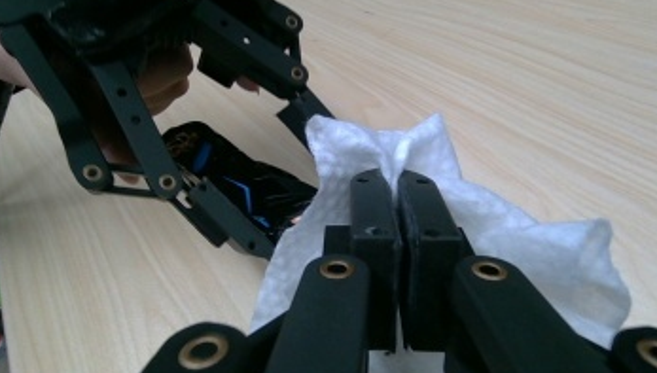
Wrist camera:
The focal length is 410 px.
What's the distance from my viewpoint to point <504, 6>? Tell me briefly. Somewhere near 32.8 cm.
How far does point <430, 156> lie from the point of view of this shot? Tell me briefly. Roughly 13.8 cm from the viewpoint.
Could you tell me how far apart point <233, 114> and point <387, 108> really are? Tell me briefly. They're about 12.0 cm apart.
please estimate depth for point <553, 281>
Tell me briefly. The depth is 9.1 cm.
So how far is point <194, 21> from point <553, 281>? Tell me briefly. Best guess: 14.5 cm.
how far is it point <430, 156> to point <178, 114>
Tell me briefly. The distance is about 26.1 cm.
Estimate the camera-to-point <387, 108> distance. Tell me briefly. The camera is 27.9 cm from point <387, 108>.
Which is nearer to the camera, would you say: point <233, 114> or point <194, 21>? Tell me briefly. Point <194, 21> is nearer.
